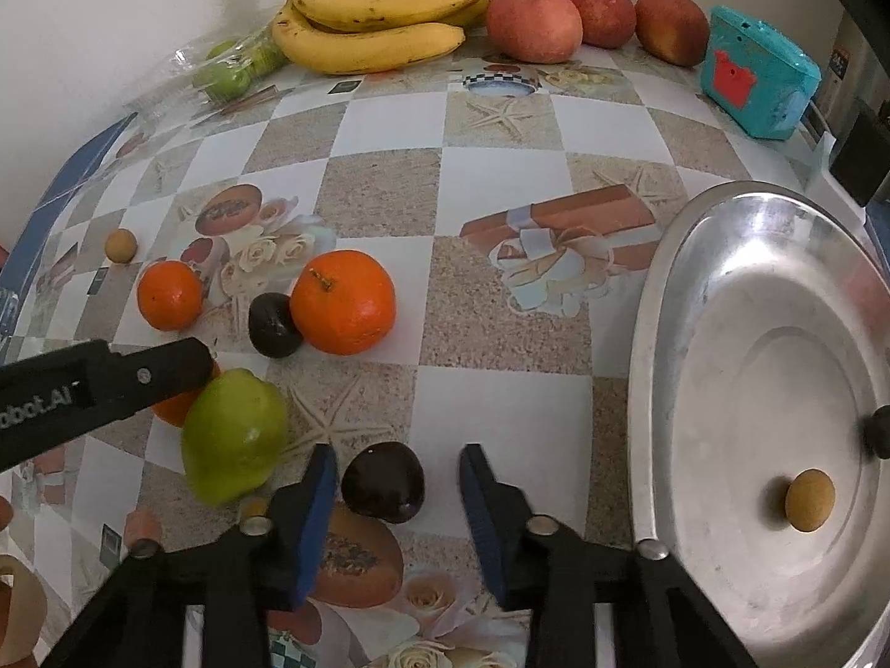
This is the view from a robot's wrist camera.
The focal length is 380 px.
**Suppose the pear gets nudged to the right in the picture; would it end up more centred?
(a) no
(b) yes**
(b)

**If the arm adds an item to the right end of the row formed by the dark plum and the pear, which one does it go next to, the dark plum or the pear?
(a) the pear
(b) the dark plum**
(b)

